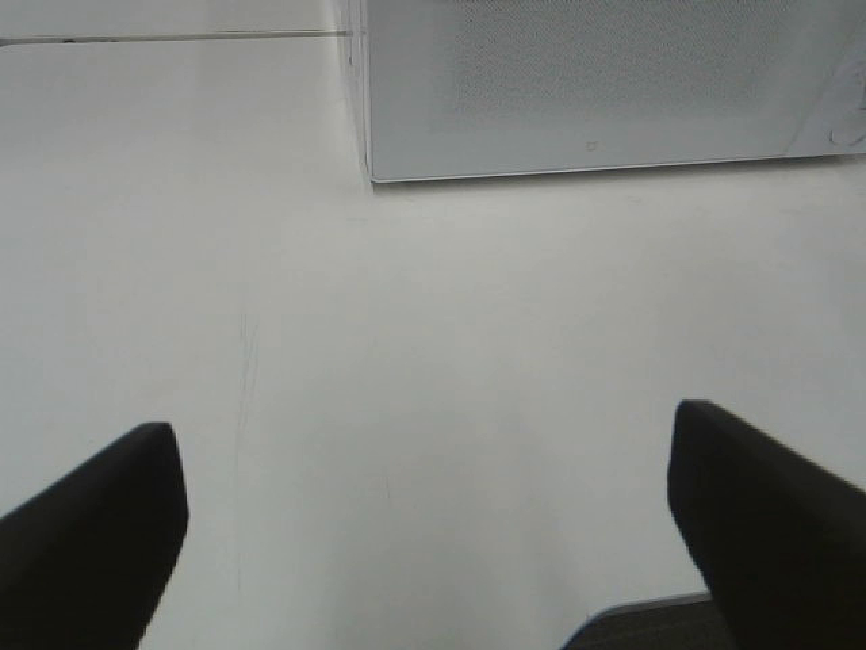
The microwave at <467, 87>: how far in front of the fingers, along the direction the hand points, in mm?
Around 385mm to go.

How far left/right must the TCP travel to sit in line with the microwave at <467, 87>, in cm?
Roughly 3.1cm right.

